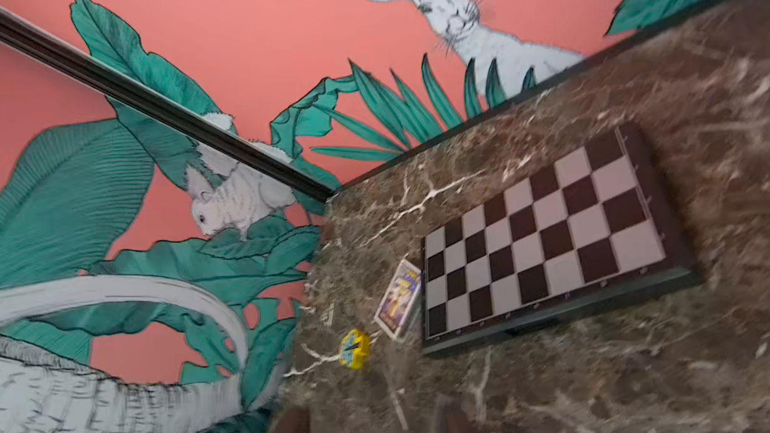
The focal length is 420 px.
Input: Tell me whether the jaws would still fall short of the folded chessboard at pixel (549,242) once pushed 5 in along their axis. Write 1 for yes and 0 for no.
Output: 1
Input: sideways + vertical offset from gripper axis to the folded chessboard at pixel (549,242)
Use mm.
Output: The gripper should go 169 mm to the right and 142 mm down.
